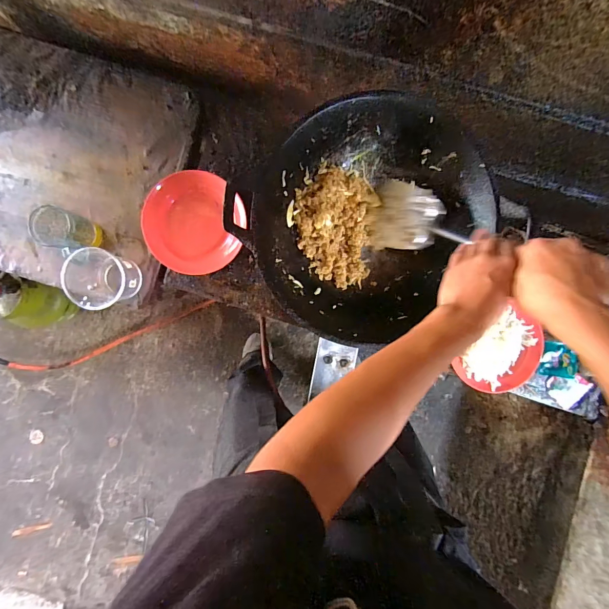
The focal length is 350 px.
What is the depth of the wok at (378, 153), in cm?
59.6
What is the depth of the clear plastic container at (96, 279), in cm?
69.7
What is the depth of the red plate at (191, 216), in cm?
73.4
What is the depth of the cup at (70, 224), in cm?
69.8
